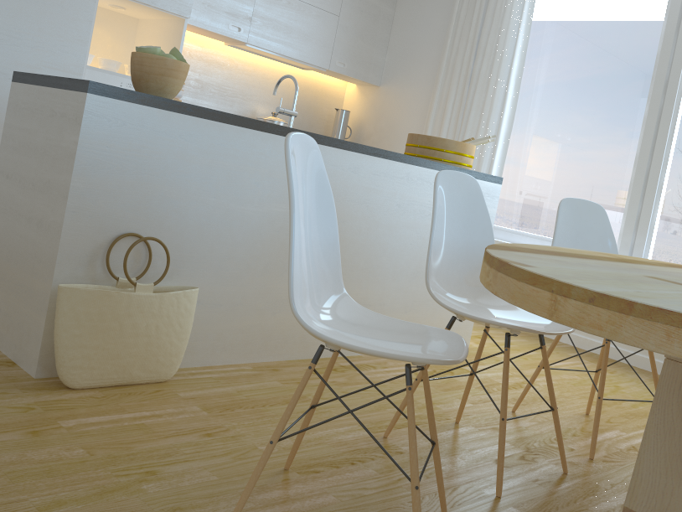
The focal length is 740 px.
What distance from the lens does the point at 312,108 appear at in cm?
610

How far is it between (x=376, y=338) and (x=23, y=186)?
1.46 metres

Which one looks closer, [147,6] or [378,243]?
[378,243]

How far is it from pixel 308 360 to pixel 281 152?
91 cm

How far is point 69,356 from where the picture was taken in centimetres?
231

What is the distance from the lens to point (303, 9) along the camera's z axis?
17.4 ft

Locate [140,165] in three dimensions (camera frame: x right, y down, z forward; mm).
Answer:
(-668, -302, 2467)

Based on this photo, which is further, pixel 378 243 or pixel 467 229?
pixel 378 243

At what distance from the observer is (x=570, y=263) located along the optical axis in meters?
1.62

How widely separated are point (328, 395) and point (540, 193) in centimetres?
286

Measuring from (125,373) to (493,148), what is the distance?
3454mm

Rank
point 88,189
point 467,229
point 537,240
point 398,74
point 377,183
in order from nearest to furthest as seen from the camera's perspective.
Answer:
point 88,189 → point 467,229 → point 377,183 → point 537,240 → point 398,74

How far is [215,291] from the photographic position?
111 inches

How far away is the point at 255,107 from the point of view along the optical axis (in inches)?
224

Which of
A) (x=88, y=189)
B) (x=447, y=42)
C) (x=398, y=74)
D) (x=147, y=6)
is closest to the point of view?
(x=88, y=189)

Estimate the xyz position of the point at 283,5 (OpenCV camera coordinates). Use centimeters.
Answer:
(-41, -179, 517)

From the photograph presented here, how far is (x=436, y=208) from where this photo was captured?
7.96 ft

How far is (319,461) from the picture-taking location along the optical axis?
2178 mm

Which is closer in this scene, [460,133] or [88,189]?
[88,189]

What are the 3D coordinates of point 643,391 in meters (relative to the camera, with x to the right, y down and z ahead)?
(1.56, 0.70, 3.86)

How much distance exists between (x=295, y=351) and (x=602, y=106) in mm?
2862

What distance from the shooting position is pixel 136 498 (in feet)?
5.80

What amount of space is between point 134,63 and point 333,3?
3.26 meters
